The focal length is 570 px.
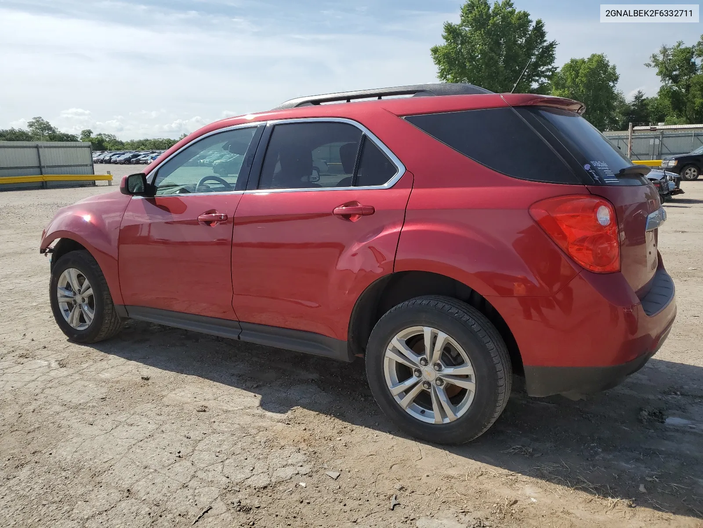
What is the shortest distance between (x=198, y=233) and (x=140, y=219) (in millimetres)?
674

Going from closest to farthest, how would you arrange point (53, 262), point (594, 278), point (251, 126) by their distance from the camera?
point (594, 278) < point (251, 126) < point (53, 262)

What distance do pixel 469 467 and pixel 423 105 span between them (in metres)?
1.95

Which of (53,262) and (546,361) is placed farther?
(53,262)

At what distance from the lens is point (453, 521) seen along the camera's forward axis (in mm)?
2461

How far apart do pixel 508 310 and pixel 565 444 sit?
890 millimetres

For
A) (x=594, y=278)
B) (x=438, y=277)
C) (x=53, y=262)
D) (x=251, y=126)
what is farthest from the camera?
(x=53, y=262)

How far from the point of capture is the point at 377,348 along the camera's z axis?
3.18 meters

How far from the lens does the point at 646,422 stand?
330cm

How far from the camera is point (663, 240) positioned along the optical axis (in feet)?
31.2

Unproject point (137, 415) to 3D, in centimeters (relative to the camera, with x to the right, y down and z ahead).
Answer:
(-131, 93, 353)

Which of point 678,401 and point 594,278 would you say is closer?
point 594,278

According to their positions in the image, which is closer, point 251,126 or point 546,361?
point 546,361

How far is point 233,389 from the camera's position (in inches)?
154

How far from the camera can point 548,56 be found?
181 feet

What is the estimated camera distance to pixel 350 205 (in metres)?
3.26

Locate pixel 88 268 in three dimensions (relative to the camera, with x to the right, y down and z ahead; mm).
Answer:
(-2136, 38, 4668)

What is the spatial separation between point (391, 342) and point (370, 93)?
1.56 m

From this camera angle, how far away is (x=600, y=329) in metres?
2.65

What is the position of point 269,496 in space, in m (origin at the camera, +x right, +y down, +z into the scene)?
(-0.38, 1.08, 2.67)

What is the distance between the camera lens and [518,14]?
5491 centimetres

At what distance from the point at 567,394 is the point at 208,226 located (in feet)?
8.11

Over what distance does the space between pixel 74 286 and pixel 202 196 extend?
166 cm
